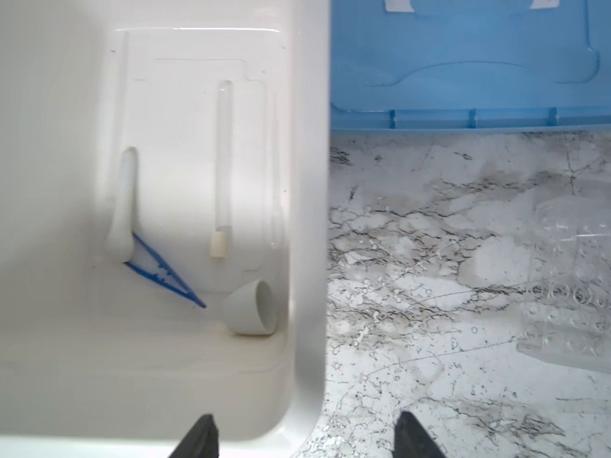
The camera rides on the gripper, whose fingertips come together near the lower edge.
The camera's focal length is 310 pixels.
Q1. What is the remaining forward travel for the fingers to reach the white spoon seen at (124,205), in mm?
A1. 235

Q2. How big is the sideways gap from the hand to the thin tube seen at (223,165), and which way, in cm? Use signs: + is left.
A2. +7.1

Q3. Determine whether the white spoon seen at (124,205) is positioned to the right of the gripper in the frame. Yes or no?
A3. No

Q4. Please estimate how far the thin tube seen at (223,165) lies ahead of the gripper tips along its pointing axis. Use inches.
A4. 9.9

